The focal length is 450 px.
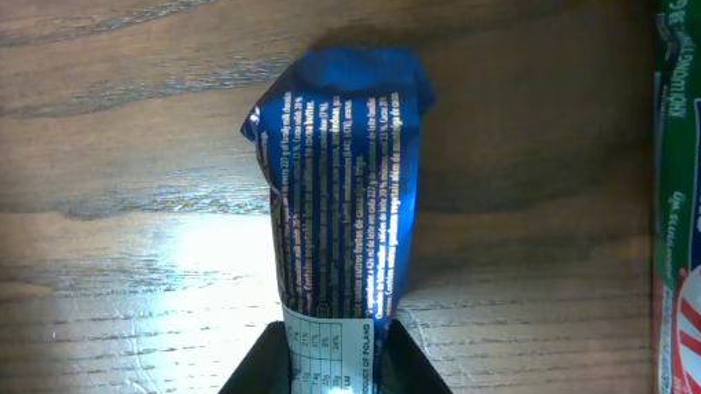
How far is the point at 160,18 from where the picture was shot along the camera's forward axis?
94mm

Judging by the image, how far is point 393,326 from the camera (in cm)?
8.1

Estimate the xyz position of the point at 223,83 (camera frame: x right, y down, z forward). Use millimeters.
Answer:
(-28, -25, 97)

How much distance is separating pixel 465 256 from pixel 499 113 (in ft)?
0.108

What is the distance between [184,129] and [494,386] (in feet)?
0.320

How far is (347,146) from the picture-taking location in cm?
6.9

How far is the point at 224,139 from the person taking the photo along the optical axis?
3.97 inches

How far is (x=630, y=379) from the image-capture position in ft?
0.357

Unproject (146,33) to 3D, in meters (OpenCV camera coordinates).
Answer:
(-0.045, -0.036, 0.096)

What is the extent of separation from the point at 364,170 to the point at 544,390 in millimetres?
81

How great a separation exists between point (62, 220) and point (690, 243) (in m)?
0.137

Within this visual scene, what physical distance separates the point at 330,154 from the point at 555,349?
7.8 centimetres

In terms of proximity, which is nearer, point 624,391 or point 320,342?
point 320,342

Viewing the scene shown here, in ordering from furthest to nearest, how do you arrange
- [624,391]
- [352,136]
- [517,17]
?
[624,391], [517,17], [352,136]

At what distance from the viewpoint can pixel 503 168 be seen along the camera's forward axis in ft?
0.321

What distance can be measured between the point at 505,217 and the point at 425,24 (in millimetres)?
45

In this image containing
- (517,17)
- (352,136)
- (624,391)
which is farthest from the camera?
(624,391)

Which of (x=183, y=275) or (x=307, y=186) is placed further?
(x=183, y=275)

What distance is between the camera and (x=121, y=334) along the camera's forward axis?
0.118m

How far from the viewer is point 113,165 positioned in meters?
0.105

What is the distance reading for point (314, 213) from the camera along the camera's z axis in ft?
0.229

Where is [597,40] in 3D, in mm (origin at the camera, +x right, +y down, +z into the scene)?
(48, -31, 89)
